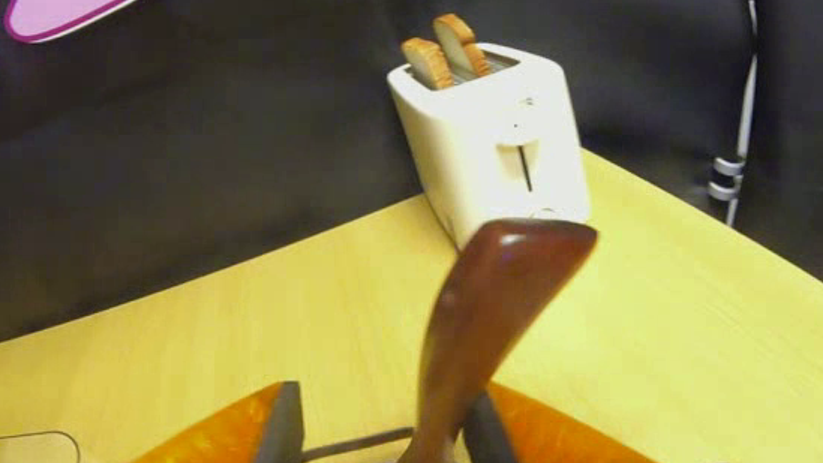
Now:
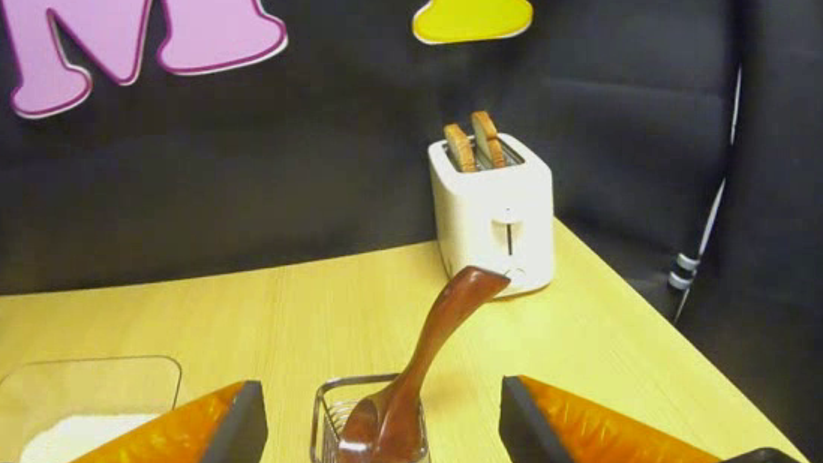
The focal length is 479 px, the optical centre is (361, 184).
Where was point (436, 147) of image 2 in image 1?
[398, 73]
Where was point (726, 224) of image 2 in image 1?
[770, 112]
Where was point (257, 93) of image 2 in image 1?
[146, 46]
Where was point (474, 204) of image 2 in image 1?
[465, 128]
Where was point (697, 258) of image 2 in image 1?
[740, 160]
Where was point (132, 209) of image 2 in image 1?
[39, 228]
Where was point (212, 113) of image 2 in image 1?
[98, 85]
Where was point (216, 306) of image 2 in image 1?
[167, 331]
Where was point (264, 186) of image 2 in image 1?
[186, 167]
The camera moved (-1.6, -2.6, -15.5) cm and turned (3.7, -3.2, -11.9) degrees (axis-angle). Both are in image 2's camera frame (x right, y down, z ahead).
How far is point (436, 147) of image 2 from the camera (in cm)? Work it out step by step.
Same point in image 1: (398, 73)
Lens distortion: too large to triangulate
Depth by eye ≈ 61.0 cm
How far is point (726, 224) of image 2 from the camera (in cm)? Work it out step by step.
Same point in image 1: (770, 112)
Lens distortion: too large to triangulate
Depth by eye ≈ 53.7 cm
